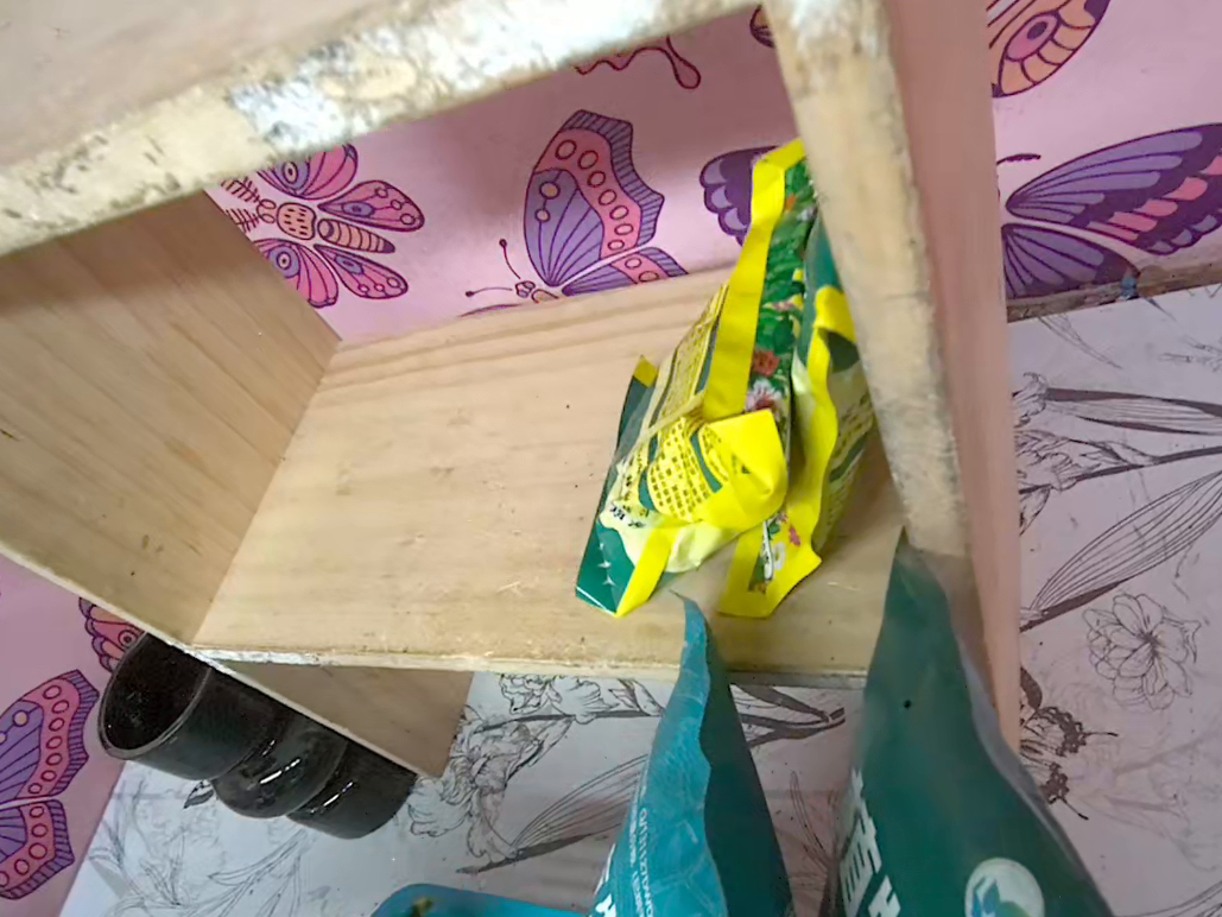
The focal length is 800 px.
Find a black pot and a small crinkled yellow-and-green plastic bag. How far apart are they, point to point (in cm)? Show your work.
Black pot: at (184, 720), depth: about 44.2 cm
Small crinkled yellow-and-green plastic bag: at (698, 478), depth: about 22.9 cm
Gap in the image plane: about 29.5 cm
Depth gap = 44.2 - 22.9 = 21.3 cm
Distance = sqrt(gap in the image plane^2 + depth gap^2) = sqrt(29.5^2 + 21.3^2) = 36.4 cm
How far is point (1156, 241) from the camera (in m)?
0.55
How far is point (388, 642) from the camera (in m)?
0.35
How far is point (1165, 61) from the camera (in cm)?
46.4
